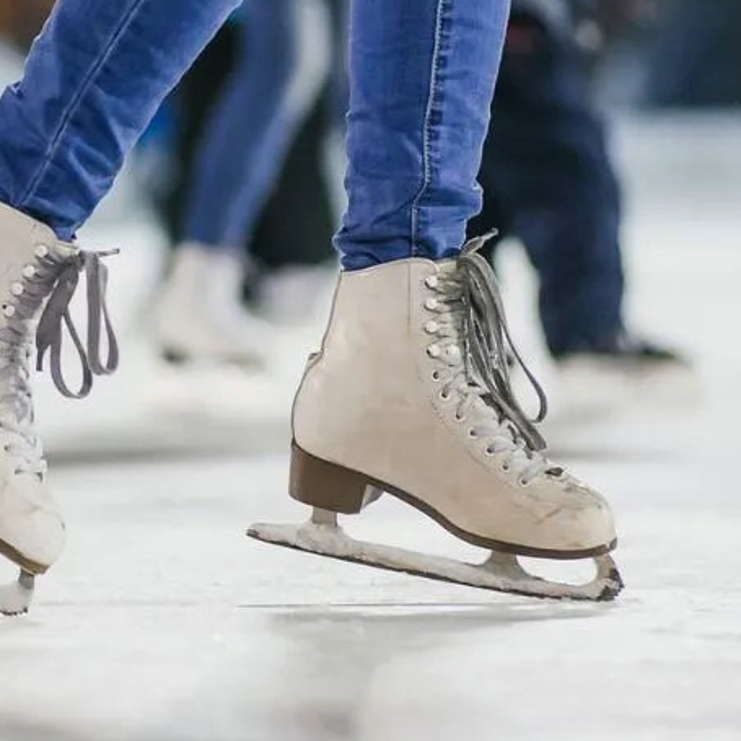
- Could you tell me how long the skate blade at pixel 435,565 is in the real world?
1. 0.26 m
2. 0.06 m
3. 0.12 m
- 1. 0.26 m
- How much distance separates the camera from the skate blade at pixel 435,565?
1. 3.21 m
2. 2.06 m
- 2. 2.06 m
